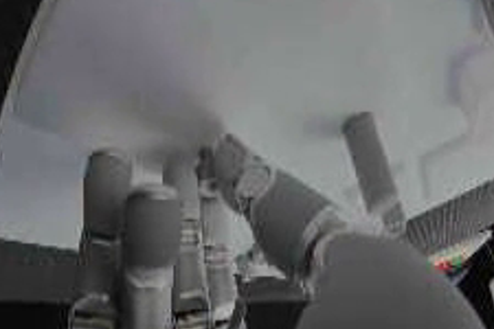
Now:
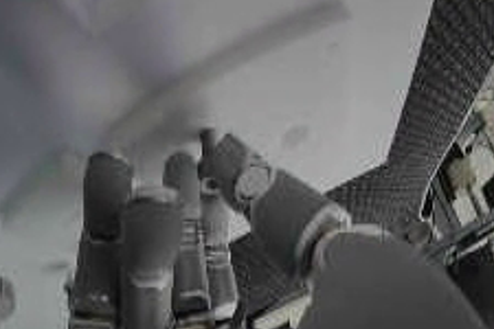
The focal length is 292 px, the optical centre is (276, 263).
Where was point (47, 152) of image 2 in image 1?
[398, 162]
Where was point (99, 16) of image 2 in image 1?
[457, 111]
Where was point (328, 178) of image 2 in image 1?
out of view
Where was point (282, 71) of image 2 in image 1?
out of view
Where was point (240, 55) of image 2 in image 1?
out of view
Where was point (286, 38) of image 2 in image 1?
out of view
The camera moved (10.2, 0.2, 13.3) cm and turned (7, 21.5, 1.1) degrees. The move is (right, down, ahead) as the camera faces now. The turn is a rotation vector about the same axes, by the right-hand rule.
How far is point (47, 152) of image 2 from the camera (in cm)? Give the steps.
Same point in image 1: (398, 162)
Lens distortion: too large to triangulate
Depth by eye ≈ 9.5 cm
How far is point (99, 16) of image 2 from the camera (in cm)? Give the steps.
Same point in image 1: (457, 111)
Lens distortion: too large to triangulate
Depth by eye ≈ 6.8 cm
